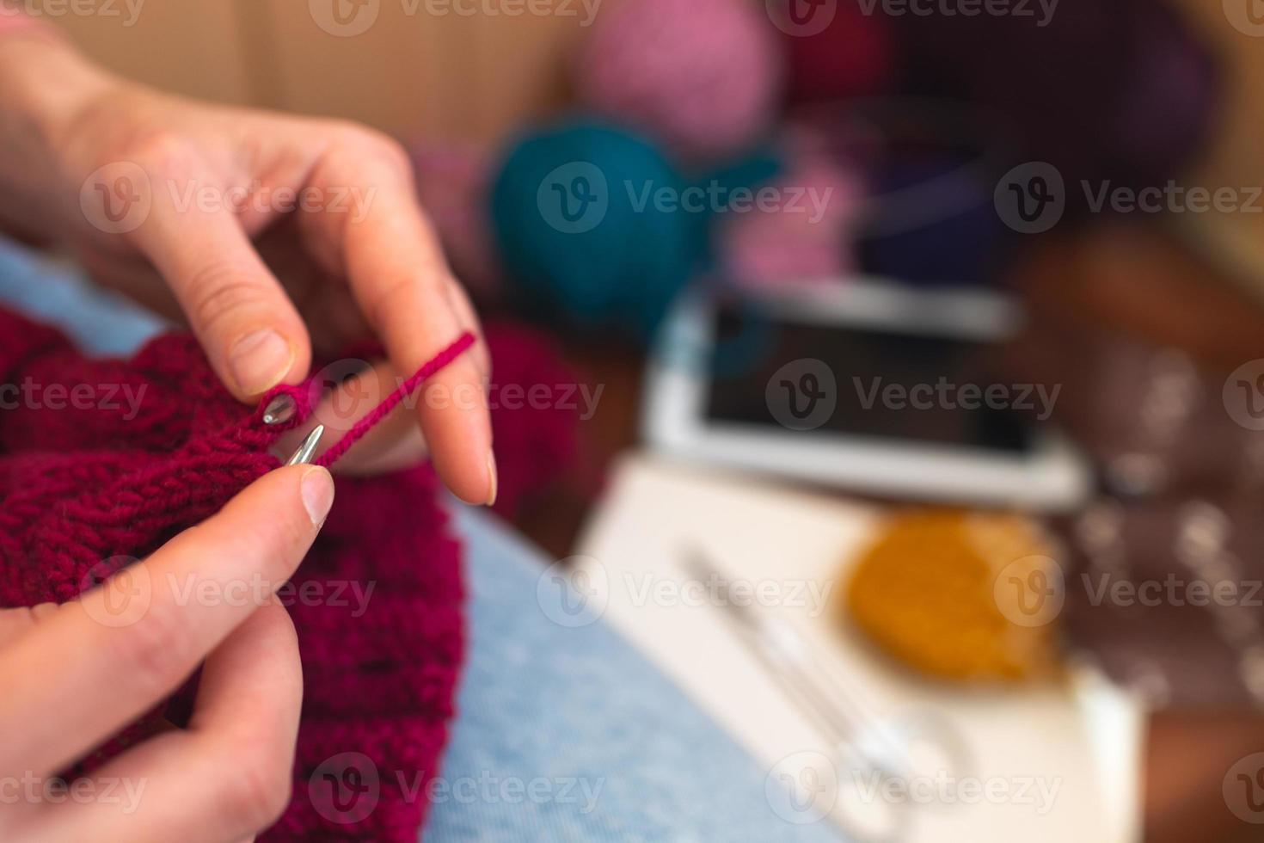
The teal ball of yarn seen at (596,226) lies at a distance from the white tablet seen at (863,393) of about 14.1 centimetres.
A gripper closing on the teal ball of yarn seen at (596,226) needs an opening of about 9.6 centimetres.
The camera sees the teal ball of yarn seen at (596,226) at a depth of 52.3 centimetres.
The white tablet lies at roughly 53.7 centimetres from the camera.
